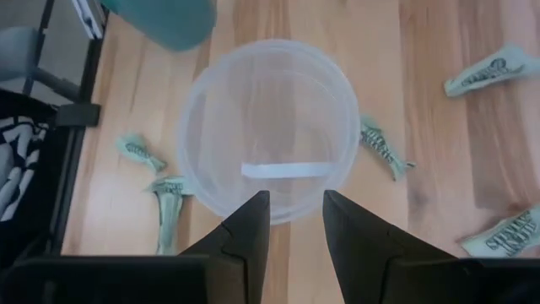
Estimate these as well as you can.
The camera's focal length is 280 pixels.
The pale green sachet @ (170,187), left of the hand or right of it? Reply in plain English. Left, judging by the image.
How far is the pale green sachet @ (170,187) in front of your fingers, counting only the direction they point? Reply in plain English. About 4.9 in.
